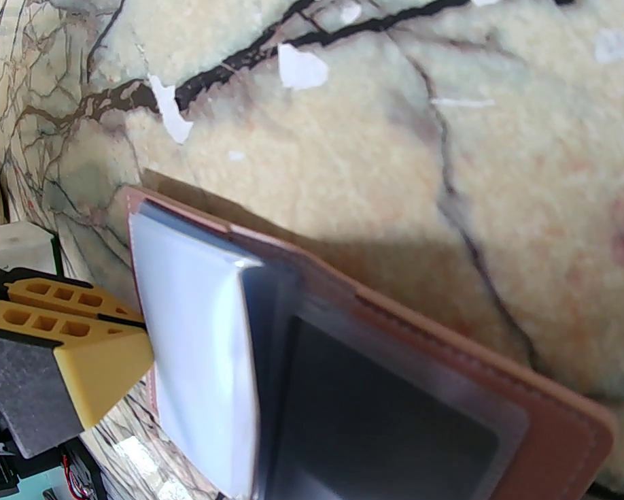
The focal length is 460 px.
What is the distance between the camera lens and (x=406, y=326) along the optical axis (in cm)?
8.5

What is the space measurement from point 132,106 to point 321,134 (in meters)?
0.09

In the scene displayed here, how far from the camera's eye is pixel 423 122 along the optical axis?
80mm

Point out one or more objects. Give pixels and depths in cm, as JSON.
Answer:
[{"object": "dark card", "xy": [389, 435], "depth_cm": 8.8}]

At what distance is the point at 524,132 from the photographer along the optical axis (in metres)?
0.07

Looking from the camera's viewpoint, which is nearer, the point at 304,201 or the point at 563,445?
the point at 563,445

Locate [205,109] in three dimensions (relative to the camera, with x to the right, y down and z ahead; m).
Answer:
(-0.029, -0.040, 0.123)

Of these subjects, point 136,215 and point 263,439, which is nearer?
point 263,439

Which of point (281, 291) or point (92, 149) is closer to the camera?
point (281, 291)

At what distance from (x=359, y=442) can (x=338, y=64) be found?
0.265ft

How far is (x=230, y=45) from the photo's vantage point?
11.1 cm

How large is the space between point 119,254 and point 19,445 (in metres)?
0.09

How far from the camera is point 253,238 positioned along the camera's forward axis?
0.379ft

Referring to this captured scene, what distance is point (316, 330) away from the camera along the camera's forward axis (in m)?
0.10

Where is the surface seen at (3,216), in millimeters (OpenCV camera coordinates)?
(-284, -34, 352)

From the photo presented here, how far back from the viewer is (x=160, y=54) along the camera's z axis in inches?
5.23

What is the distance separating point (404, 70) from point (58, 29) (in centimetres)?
20.8

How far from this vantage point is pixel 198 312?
0.13 m
